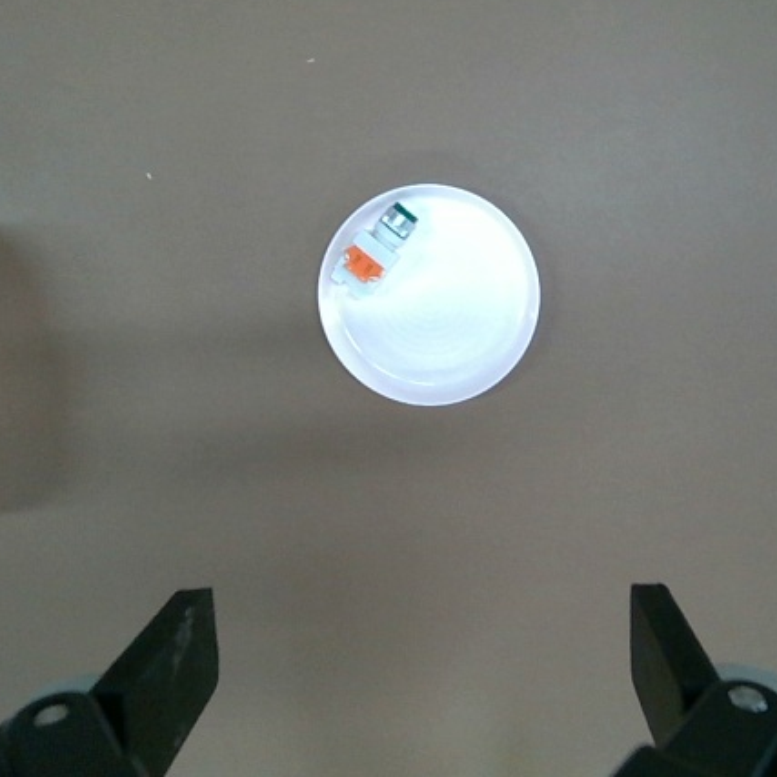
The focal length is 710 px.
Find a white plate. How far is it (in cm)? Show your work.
Pixel: (450, 350)
Edges: (317, 295), (539, 295)
Span in pixels = 539 - 317 = 222 px
Actual span ≈ 18.5 cm
Depth = focal length · actual span / span in pixels = 710 · 18.5 / 222 = 59.2 cm
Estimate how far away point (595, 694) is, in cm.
65.1
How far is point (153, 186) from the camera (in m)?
0.591
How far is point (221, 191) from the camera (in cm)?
59.1
